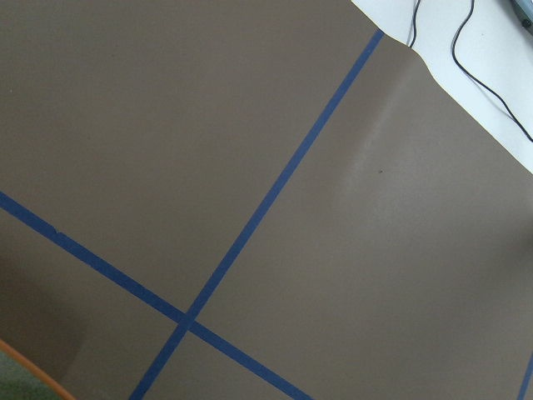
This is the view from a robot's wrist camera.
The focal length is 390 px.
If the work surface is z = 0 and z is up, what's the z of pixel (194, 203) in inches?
Approximately 0.0 in
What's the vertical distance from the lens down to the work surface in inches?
Approximately 14.2 in
